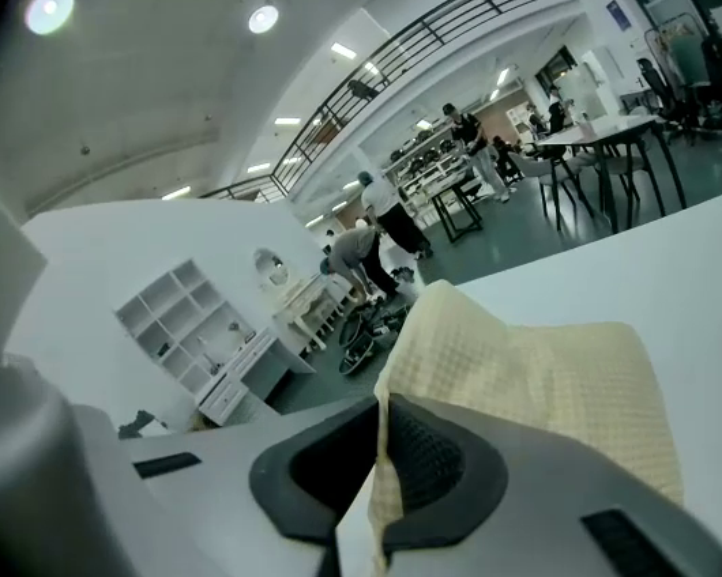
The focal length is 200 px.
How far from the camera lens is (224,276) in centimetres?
234.7

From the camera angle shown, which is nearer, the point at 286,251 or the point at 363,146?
the point at 286,251

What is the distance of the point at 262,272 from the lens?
2.791m

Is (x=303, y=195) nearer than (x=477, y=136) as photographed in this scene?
No

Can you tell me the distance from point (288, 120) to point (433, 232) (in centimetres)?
634.1

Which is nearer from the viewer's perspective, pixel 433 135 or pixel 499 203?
pixel 499 203

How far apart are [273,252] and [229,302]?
1113mm

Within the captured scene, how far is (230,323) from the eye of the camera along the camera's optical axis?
7.170 ft

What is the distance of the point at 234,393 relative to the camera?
149.2 cm

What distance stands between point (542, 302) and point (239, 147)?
8030 millimetres

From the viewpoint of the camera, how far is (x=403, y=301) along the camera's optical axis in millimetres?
2313

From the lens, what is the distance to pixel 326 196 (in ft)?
18.408

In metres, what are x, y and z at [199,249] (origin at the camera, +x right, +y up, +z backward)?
(-1.972, 0.471, -2.206)

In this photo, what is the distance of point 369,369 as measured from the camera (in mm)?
1681

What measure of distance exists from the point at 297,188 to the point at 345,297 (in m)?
3.511

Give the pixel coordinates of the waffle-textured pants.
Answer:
[540,384]

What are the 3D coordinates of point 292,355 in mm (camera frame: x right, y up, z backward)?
(-794, -762, -2268)

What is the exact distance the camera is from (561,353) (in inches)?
6.93
